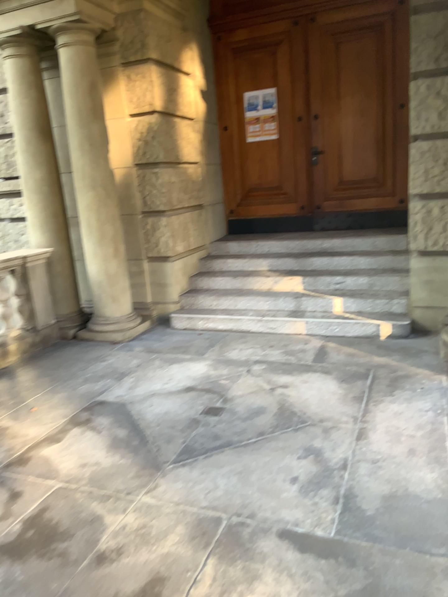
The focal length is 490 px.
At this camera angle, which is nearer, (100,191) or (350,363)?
(350,363)

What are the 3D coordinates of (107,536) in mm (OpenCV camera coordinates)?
(-531, 1124, 2262)

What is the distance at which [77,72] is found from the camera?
185 inches

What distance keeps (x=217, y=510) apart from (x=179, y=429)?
0.87 metres

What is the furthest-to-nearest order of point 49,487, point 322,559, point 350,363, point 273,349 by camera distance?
point 273,349 → point 350,363 → point 49,487 → point 322,559

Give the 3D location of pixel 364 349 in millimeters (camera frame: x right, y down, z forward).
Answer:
(1235, 507, 4312)

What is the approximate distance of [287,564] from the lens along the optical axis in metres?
2.02

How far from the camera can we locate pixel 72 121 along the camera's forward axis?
188 inches

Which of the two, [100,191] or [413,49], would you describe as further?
[100,191]

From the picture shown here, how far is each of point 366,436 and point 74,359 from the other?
2.85m

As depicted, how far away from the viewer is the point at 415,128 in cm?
423

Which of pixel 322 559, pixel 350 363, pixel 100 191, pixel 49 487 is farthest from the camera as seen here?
pixel 100 191

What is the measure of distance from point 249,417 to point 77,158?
10.3 feet

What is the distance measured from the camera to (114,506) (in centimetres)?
247

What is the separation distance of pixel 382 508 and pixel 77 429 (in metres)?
2.00

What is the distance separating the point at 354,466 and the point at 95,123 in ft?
13.1

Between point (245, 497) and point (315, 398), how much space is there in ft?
3.90

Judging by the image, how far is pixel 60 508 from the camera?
2.48 metres

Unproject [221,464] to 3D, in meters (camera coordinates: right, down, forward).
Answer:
(-0.01, 0.97, 2.76)

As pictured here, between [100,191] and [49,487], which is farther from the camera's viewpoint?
[100,191]

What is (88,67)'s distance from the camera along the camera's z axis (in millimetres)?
4793

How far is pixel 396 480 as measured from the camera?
2492 millimetres

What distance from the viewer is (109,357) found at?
465cm
